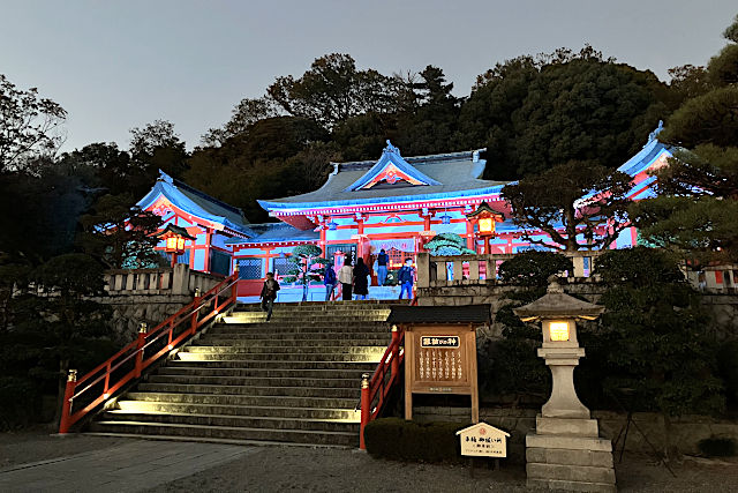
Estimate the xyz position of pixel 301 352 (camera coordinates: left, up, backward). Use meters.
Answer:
(1.58, -2.49, -11.11)

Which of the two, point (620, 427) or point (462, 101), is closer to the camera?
point (620, 427)

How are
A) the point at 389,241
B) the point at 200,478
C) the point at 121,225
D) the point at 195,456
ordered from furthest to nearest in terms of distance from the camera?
the point at 389,241
the point at 121,225
the point at 195,456
the point at 200,478

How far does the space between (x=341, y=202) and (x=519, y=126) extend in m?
20.4

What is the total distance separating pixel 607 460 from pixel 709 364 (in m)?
3.16

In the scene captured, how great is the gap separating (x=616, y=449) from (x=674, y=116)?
5770 millimetres

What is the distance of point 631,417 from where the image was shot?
27.7ft

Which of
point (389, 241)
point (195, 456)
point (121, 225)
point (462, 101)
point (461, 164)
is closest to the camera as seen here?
point (195, 456)

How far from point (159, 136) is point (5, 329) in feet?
122

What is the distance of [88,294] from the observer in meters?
10.4

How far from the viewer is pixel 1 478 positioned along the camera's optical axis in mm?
5898

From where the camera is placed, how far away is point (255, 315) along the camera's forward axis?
13.5 m

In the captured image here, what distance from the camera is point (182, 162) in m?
43.5

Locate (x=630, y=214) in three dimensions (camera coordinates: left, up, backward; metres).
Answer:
(-4.73, 0.59, -8.59)

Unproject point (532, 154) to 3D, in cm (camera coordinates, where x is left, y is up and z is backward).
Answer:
(-1115, 631, -3241)

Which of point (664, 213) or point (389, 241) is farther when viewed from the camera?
point (389, 241)

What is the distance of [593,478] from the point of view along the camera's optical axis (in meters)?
5.85

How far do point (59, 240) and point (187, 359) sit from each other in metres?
18.7

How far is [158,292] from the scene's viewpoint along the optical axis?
13.9 metres

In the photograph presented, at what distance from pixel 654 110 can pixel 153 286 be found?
30.2 m

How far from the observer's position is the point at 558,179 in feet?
39.7

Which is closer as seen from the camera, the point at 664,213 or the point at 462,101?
the point at 664,213

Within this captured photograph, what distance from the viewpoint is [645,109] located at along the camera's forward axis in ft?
103
